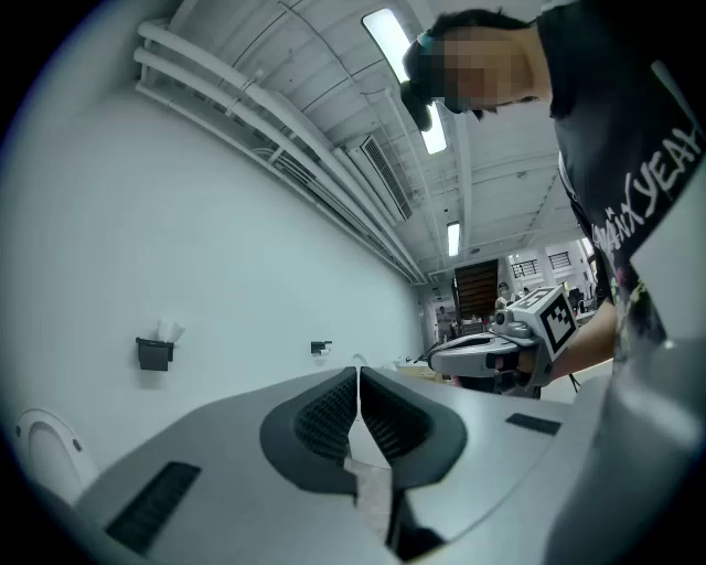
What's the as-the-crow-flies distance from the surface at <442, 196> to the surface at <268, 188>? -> 2.24 m
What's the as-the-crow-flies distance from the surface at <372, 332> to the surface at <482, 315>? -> 4.02 m
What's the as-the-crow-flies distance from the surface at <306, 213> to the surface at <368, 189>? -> 0.74 m
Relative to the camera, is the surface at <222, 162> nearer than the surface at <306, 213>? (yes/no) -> yes
